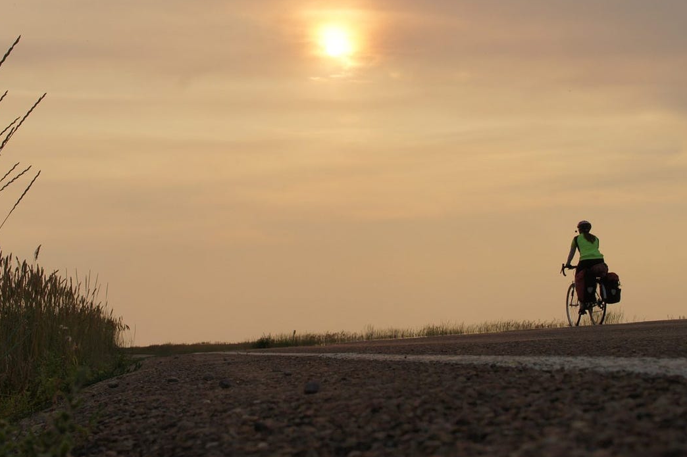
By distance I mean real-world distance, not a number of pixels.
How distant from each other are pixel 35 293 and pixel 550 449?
8433 millimetres

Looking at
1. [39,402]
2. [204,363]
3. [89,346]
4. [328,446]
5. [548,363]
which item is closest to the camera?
[328,446]

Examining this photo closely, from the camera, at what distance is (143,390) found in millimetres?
6402

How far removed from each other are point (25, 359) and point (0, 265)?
1.07m

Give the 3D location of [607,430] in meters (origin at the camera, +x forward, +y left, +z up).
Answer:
(2.89, -0.89, -0.68)

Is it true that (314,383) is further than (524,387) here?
Yes

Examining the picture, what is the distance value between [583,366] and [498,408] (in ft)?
4.08

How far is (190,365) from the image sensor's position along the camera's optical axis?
29.8ft

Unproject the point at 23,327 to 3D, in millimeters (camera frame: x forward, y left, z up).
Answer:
(8360, 3147, -970)

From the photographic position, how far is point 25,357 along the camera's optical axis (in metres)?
8.51

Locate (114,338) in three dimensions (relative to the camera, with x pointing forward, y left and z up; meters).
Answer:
(16.04, 4.31, -2.07)

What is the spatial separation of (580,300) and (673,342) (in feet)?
33.4

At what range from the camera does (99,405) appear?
5744 mm

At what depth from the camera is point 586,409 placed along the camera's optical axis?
326 centimetres

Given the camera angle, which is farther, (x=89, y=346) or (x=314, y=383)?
(x=89, y=346)

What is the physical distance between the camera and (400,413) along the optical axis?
12.0 feet

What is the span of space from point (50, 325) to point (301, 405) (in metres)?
6.30

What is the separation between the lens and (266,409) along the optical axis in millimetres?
4303

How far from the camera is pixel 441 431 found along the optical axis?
3.25 meters

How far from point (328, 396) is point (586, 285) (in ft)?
40.0

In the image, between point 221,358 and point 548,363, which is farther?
point 221,358

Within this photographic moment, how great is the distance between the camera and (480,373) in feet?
15.4

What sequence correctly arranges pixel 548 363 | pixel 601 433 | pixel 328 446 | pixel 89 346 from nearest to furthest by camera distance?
pixel 601 433 < pixel 328 446 < pixel 548 363 < pixel 89 346
